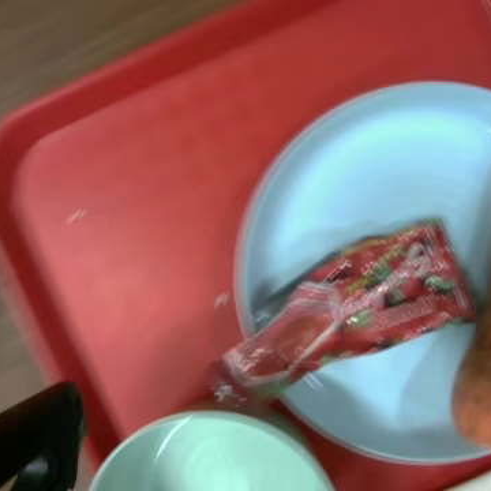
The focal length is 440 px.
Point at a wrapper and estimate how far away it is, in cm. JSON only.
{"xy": [351, 313], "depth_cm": 21.9}
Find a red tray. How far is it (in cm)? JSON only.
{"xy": [124, 205], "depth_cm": 23.8}
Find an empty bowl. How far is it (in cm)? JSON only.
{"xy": [222, 457], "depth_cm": 24.3}
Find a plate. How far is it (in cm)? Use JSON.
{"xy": [412, 162], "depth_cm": 22.9}
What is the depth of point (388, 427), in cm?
23.3
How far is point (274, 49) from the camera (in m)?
0.23
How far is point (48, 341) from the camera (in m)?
0.23
